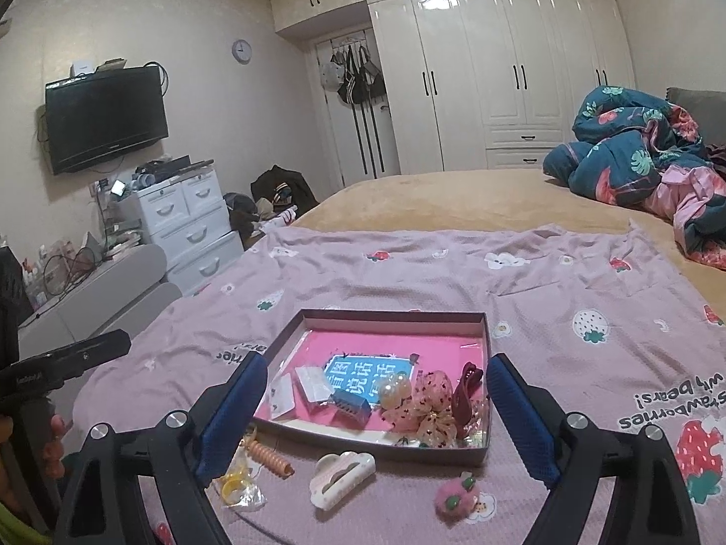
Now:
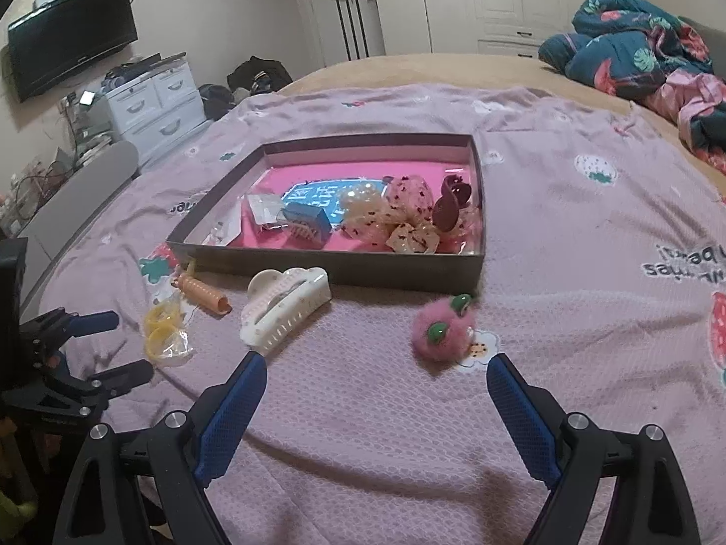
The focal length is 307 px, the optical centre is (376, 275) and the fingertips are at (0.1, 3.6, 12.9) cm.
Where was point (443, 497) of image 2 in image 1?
out of view
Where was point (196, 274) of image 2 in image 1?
[258, 436]
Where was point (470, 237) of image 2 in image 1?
[480, 416]
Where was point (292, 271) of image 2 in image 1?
[346, 454]
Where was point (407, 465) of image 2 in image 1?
out of view
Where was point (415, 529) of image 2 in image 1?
out of view
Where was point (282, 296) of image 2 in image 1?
[341, 474]
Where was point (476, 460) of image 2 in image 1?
out of view
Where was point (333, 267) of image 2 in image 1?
[377, 452]
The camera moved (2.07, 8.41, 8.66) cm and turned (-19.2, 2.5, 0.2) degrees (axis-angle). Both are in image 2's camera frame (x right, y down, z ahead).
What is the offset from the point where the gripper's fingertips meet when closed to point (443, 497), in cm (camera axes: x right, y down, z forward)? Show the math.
Same point in image 1: out of view, so can't triangulate
Estimated depth ~ 12.1 cm
Right of the camera ~ 3.3 cm
Down from the camera ~ 11.1 cm
Offset = (right, down, depth) - fingertips = (3.3, 11.1, 12.1) - (0.1, 3.6, 12.9) = (3.2, 7.5, -0.8) cm
Would the fingertips close on that exact spot? no
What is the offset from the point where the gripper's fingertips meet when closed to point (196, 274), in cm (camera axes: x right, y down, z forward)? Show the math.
Same point in image 1: (258, 436)
Lens distortion: large, but it mostly cancels out here
Corrected for the turn = (258, 436) rotated by (19.2, -2.5, -0.2) degrees = (256, 323)
Disparity in x = 256 - 196 = 60 px
Pixels from centre = 256 - 376 = -120 px
Depth = (focal length * move right - pixels from centre * move ahead) / disparity = (307 * 2.07 - (-120) * 8.66) / 60 = (635.49 - (-1039.2)) / 60 = 1674.69 / 60 = 27.9 cm
Right of the camera ~ -18.6 cm
Down from the camera ~ -0.2 cm
Offset = (right, down, depth) - fingertips = (-18.6, -0.2, 27.9) - (0.1, 3.6, 12.9) = (-18.7, -3.8, 15.0) cm
Would the fingertips close on that exact spot? no
